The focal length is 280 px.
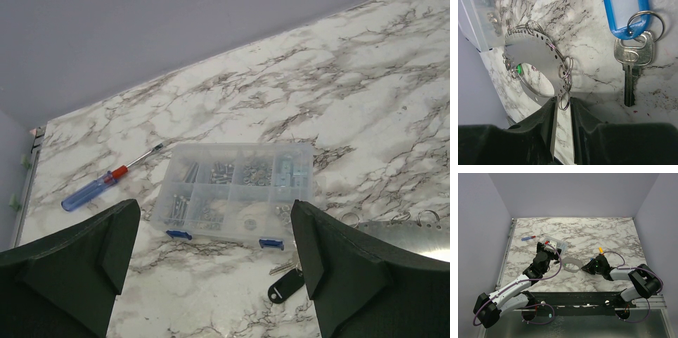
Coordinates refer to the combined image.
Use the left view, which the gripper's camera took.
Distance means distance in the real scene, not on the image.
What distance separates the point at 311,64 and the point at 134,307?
1.594 feet

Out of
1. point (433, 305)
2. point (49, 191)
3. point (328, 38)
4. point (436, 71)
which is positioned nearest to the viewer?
point (433, 305)

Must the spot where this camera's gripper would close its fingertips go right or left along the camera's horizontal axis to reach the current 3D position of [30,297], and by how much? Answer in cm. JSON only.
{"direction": "left", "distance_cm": 4.2}

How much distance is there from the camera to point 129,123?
54.3 centimetres

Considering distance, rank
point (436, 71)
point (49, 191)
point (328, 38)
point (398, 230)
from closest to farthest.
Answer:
point (398, 230) < point (436, 71) < point (49, 191) < point (328, 38)

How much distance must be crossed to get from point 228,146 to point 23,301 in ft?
1.142

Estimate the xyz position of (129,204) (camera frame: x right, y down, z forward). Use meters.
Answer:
(-0.048, 0.016, 0.135)

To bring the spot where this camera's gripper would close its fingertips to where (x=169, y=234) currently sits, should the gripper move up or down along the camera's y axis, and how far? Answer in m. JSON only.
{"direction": "down", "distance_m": 0.066}

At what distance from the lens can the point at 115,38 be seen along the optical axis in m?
0.531

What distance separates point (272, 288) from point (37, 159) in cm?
55.2

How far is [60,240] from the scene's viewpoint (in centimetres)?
8.7

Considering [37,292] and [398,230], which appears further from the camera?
[398,230]

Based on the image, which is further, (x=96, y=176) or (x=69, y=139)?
(x=69, y=139)

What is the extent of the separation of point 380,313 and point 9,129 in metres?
0.736

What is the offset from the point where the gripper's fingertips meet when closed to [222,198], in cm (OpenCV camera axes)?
(0.1, 1.4, 20.6)

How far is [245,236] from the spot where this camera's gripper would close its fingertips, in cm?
18.1

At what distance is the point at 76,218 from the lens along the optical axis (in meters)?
0.448

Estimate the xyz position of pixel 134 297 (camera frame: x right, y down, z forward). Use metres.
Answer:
(-0.120, 0.161, 0.353)

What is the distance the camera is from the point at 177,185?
38.7 centimetres

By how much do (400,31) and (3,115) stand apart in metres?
0.809

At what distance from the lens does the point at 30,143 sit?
2.027ft

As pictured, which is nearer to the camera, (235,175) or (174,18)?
(235,175)

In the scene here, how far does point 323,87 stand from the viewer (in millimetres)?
466

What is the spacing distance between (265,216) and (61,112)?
547mm

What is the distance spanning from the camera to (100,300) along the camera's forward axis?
10.4 cm

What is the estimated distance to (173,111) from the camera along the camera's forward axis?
0.528 metres

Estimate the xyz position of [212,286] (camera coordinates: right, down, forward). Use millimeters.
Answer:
(-18, 139, 337)
